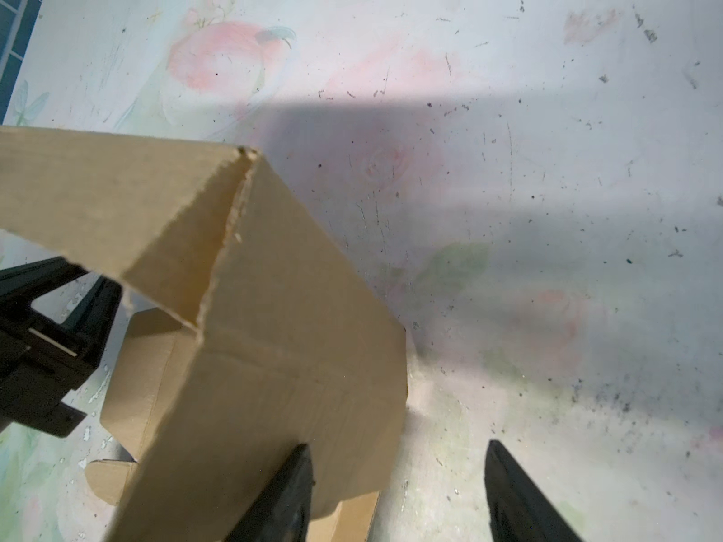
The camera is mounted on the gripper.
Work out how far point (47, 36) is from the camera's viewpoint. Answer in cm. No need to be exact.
around 54 cm
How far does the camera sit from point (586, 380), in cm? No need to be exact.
around 15 cm
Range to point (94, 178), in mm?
around 83 mm
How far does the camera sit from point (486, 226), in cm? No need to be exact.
around 19 cm
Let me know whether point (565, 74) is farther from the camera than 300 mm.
nope
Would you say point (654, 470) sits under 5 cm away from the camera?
nope
